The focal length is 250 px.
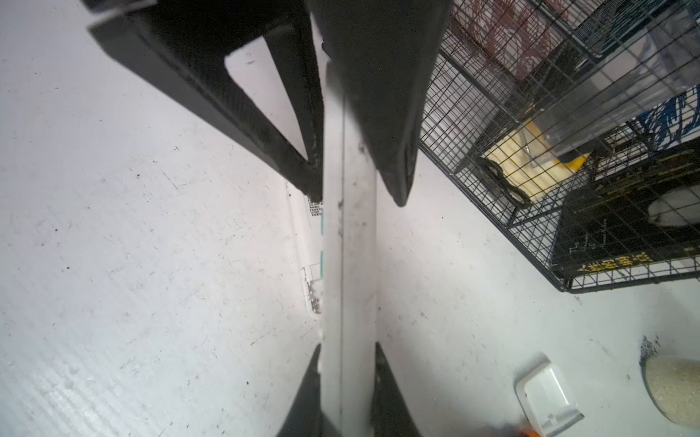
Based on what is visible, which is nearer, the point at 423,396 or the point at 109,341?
the point at 109,341

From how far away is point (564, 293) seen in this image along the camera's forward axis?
28.4cm

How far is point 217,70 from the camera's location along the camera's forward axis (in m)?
0.063

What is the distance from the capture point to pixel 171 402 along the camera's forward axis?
0.470 feet

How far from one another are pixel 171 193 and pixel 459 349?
0.873 feet

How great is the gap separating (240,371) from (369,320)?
0.140 metres

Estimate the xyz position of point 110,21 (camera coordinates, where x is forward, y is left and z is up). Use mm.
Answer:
(47, 46, 35)

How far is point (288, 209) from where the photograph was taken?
211mm

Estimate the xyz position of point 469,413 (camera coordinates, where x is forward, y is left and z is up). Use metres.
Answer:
(0.198, -0.098, -0.151)

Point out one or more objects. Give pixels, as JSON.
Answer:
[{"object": "long white plastic remote control", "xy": [348, 265]}]

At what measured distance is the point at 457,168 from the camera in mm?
295

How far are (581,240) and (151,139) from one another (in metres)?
0.441

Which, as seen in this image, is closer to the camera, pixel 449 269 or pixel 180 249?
pixel 180 249

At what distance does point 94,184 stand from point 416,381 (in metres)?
0.273

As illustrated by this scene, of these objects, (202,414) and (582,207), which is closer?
(202,414)

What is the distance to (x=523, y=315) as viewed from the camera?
253 mm

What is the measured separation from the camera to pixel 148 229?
172 millimetres

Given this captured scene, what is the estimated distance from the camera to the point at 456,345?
8.50 inches
